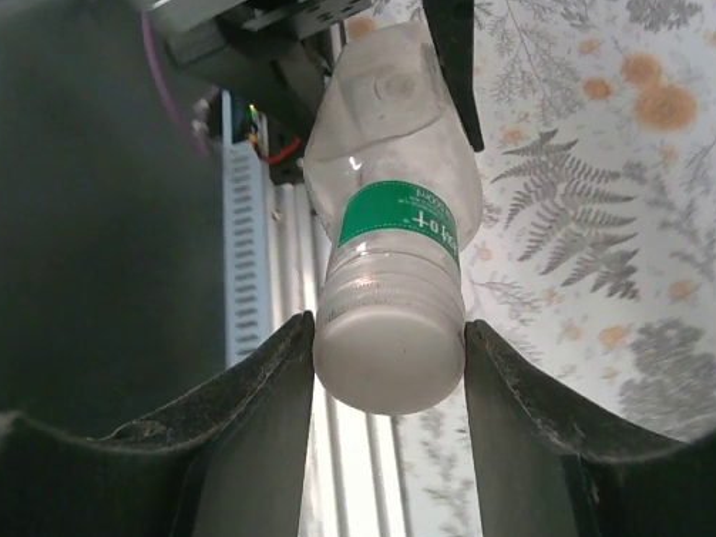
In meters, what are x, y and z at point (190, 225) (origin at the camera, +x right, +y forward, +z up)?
(-0.156, 0.532, 0.040)

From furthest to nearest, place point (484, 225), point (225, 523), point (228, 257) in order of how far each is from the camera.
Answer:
1. point (228, 257)
2. point (484, 225)
3. point (225, 523)

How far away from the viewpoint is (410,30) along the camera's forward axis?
9.95 inches

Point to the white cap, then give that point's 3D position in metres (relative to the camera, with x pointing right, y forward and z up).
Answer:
[389, 362], at (0.008, 0.140, -0.023)

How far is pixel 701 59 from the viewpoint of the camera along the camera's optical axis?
0.435 m

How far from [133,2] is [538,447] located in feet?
0.423

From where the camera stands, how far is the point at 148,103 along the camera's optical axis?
606 millimetres

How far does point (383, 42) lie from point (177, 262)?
348mm

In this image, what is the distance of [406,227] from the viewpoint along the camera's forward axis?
0.159 metres

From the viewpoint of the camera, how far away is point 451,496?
384 mm

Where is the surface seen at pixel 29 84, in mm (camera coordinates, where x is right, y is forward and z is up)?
(-385, 676, 216)

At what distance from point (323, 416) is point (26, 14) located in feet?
2.153

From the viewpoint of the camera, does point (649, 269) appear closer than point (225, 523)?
No

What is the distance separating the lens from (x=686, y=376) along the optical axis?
36.3 centimetres

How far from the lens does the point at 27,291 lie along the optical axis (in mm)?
564

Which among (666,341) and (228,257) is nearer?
(666,341)

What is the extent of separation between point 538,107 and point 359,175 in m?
0.334

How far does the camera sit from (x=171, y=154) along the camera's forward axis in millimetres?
571
